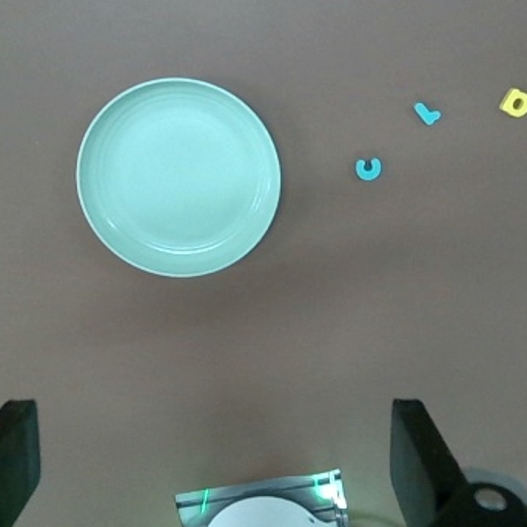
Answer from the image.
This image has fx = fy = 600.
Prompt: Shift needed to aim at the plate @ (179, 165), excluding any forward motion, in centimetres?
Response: left 6.5 centimeters and up 4.5 centimeters

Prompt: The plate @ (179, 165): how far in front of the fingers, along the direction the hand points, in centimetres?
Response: 43.8 centimeters

